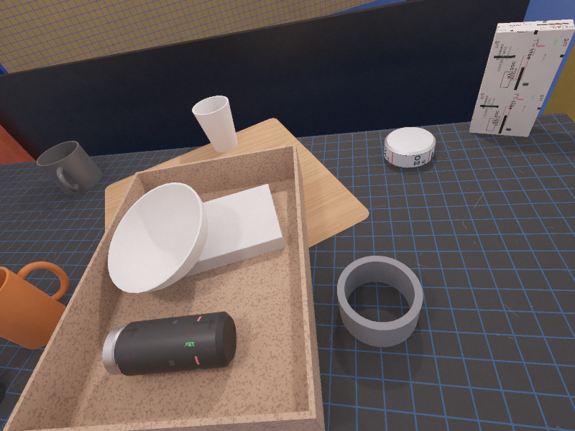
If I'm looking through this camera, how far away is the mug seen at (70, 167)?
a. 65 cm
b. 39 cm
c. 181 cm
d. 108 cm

a

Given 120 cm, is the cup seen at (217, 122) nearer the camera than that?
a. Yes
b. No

a

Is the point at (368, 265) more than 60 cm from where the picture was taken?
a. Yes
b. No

b

